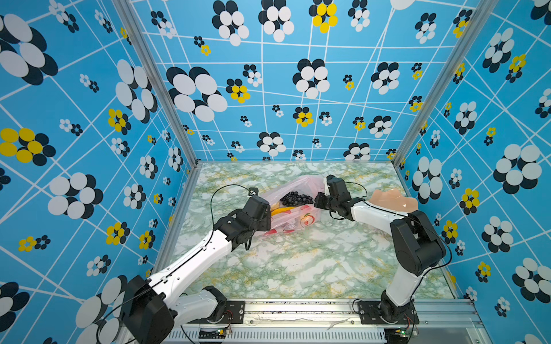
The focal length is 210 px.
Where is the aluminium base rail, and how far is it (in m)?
(340, 321), 0.735 m
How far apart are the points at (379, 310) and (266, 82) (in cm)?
99.1
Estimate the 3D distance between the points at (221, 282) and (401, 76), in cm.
112.3
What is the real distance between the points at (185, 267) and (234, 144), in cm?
82.7
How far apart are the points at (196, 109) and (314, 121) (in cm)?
57.9
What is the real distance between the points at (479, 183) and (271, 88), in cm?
87.1
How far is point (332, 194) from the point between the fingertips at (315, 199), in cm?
19.2
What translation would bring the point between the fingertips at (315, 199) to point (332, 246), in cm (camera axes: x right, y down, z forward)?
6.2, 19.5, -6.1
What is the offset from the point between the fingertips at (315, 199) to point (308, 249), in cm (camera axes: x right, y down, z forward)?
-4.1, 20.7, -7.6
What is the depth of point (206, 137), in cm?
113.7
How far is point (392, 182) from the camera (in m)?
1.134
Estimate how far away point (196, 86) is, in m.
0.924
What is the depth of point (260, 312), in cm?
76.6
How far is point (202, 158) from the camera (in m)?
1.252
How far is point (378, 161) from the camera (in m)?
1.234
